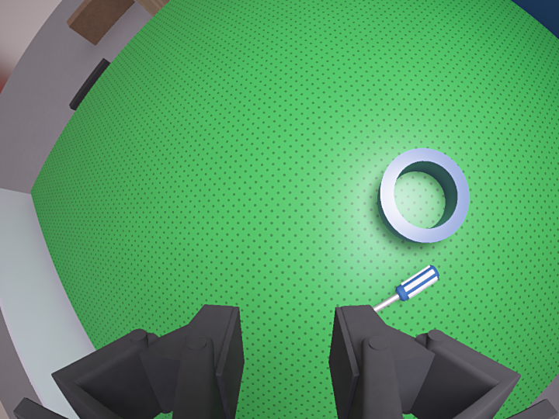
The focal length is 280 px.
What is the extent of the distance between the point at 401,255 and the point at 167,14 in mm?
669

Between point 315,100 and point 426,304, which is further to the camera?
point 315,100

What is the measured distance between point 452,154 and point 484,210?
3.34 inches

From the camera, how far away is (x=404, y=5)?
0.357 metres

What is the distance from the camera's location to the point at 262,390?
0.345 meters

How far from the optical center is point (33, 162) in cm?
161.3

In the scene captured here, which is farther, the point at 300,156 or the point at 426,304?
the point at 300,156

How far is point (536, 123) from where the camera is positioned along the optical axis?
0.282 metres

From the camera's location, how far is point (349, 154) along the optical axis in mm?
355

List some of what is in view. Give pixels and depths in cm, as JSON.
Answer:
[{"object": "screwdriver", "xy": [411, 287], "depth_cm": 29.4}]

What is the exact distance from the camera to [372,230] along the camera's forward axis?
33.6 centimetres

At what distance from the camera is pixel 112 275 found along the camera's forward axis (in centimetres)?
44.0

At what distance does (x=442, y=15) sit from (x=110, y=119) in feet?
2.163

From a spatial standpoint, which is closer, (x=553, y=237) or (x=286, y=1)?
(x=553, y=237)

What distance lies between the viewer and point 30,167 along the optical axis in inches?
63.89

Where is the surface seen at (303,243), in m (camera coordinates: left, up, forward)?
(-0.030, -0.043, 0.357)

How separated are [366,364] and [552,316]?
436mm

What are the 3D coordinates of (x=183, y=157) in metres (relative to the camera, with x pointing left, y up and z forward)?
(0.152, 0.083, 0.424)
